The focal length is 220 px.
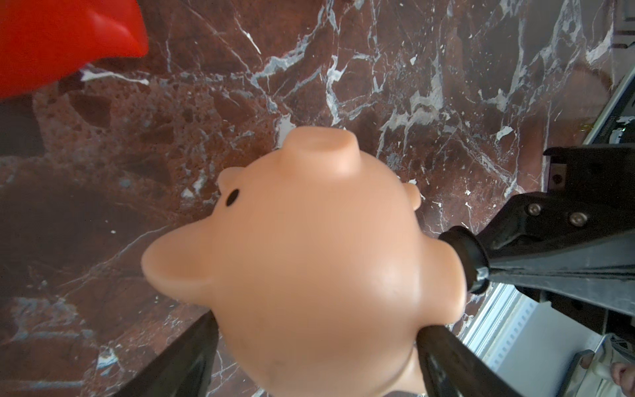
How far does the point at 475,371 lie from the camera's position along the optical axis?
0.063 metres

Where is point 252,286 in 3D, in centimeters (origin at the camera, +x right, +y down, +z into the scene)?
(-1.9, 2.6, 6.8)

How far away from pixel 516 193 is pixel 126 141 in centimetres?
38.2

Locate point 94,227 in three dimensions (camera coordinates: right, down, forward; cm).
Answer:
(-12.1, 1.5, 12.1)

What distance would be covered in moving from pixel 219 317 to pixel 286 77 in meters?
0.130

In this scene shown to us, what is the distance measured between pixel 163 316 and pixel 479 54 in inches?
12.66

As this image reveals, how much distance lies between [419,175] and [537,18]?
0.198 metres

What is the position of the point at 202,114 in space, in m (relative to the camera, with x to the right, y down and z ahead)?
(-0.066, -0.045, 0.130)

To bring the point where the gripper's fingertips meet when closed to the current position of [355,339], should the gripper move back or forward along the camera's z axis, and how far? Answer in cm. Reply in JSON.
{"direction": "back", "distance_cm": 2.6}

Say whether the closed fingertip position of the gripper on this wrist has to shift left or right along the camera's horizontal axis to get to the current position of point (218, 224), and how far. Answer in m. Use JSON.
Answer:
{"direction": "left", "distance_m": 0.034}

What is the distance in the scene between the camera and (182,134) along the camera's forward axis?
128 mm

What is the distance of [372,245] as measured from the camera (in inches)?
2.73

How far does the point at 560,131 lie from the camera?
0.285m

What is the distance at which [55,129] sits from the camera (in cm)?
10.7

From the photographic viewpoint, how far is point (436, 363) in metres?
0.076

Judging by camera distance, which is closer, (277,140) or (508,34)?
(277,140)

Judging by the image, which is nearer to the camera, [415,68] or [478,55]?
[415,68]

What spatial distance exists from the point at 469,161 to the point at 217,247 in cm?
25.0

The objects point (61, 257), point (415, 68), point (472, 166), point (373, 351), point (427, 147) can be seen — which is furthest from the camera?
point (472, 166)

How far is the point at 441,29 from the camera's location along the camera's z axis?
182 millimetres

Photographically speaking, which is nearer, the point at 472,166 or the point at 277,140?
the point at 277,140

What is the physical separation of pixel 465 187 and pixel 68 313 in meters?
0.324

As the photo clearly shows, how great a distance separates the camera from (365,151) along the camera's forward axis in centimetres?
17.8

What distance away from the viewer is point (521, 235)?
144 millimetres

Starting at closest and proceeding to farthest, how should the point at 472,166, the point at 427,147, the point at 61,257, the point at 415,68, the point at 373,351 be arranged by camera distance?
the point at 373,351
the point at 61,257
the point at 415,68
the point at 427,147
the point at 472,166

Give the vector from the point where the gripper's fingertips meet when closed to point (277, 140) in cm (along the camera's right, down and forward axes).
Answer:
(-2.6, -8.6, 5.4)

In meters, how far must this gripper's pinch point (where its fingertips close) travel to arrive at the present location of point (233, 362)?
0.121
